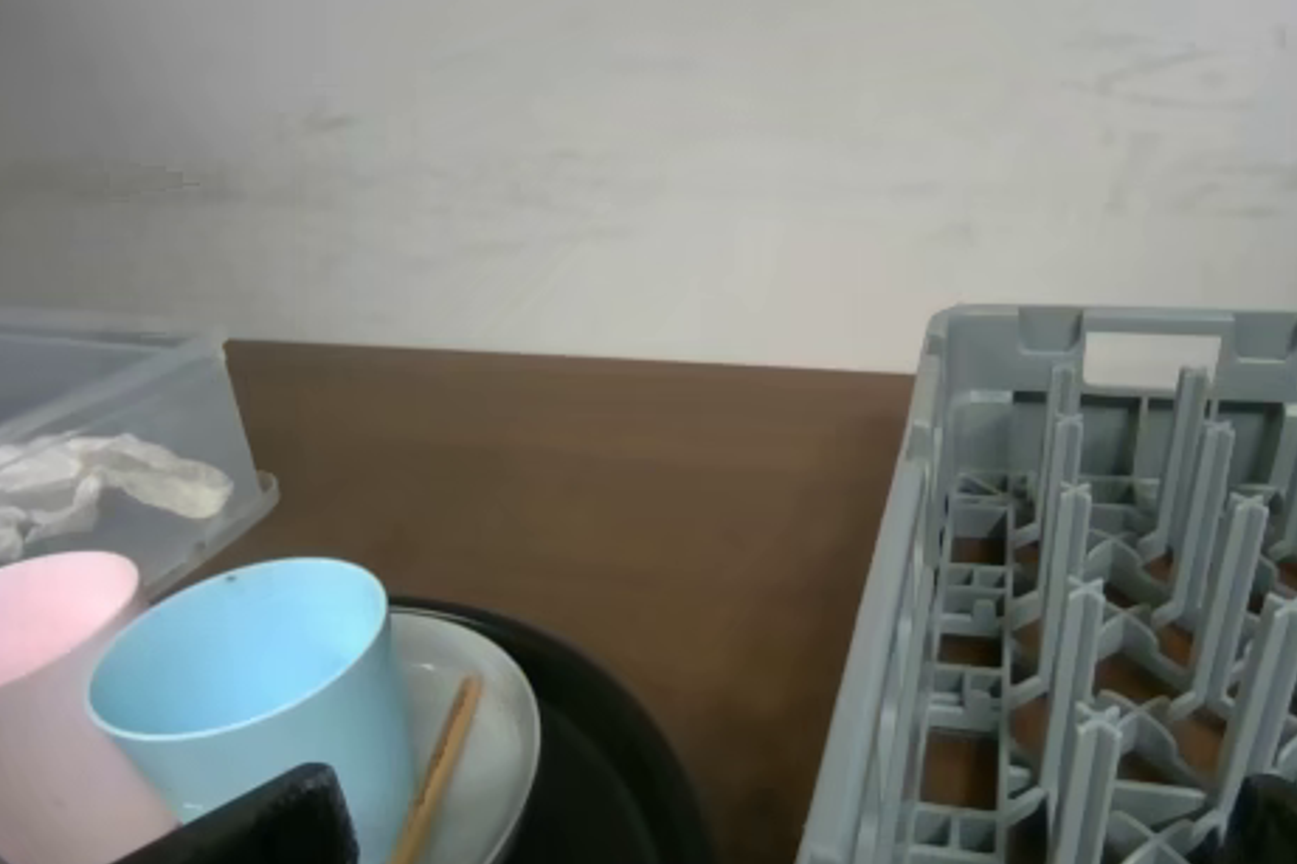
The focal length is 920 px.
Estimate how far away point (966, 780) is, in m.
0.308
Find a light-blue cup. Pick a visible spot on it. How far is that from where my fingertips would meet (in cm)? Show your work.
Where the fingertips would meet: at (780, 816), depth ≈ 9.5 cm
Light-blue cup: at (243, 682), depth ≈ 27.9 cm
Forward = object depth - fingertip depth = 27.9 - 9.5 = 18.4 cm
Right of the fingertips ≈ -16.6 cm
Down from the fingertips ≈ 2.7 cm
Straight-line distance = √(forward² + right² + down²) = √(18.4² + (-16.6)² + 2.7²) = 24.9 cm
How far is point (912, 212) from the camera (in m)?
0.575
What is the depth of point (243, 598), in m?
0.281
